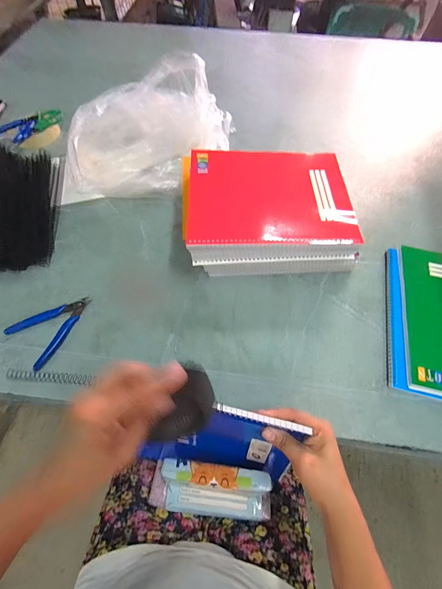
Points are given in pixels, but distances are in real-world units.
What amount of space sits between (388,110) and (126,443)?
3.318 feet

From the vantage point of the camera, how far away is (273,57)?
90.9 cm

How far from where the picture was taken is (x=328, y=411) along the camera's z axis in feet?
1.201

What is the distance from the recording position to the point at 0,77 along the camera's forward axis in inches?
35.38

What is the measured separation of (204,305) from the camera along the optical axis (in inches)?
17.29

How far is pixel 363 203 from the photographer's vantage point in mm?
565

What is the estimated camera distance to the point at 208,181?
1.441ft

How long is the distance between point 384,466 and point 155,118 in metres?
1.380

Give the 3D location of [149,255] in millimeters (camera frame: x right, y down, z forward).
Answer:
(-129, -71, 487)

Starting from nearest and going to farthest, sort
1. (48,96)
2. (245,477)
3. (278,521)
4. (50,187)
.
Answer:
(245,477), (278,521), (50,187), (48,96)

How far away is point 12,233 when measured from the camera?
0.478m

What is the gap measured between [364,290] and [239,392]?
0.888ft

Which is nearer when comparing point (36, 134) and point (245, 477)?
point (245, 477)

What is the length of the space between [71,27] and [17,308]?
117.6 cm

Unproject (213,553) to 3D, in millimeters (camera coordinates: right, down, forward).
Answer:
(-11, 370, 387)

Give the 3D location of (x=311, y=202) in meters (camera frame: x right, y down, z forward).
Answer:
(0.142, -0.143, 0.422)

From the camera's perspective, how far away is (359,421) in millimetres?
362

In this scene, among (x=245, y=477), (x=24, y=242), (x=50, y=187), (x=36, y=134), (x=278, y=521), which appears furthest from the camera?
(x=36, y=134)

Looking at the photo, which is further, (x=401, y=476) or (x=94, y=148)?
(x=401, y=476)

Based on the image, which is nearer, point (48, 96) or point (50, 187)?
point (50, 187)

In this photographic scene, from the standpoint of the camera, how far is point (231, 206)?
1.397ft

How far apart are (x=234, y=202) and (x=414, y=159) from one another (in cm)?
49.8

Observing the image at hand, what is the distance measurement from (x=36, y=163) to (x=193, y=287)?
1.486 ft
